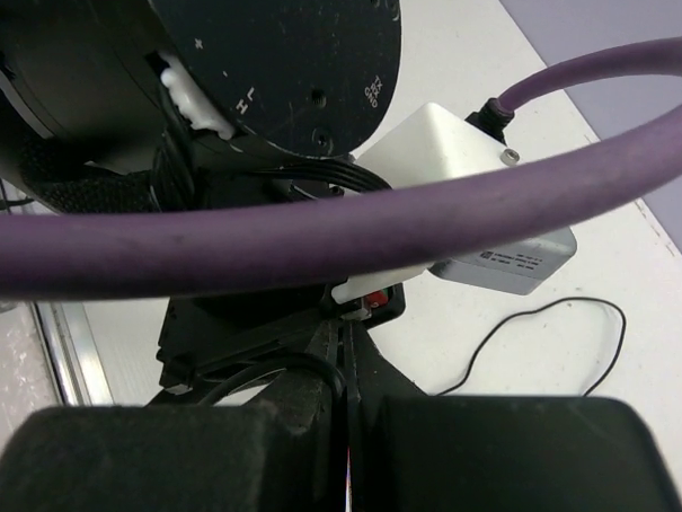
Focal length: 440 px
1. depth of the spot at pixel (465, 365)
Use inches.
~18.6 in
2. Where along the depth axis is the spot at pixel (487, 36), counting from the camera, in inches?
~26.4 in
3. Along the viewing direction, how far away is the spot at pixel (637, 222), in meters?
~0.595 m
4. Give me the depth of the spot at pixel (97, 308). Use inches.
~16.6 in
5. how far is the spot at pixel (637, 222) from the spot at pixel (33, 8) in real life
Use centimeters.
~69.2 cm
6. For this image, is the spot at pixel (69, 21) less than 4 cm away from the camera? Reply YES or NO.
NO
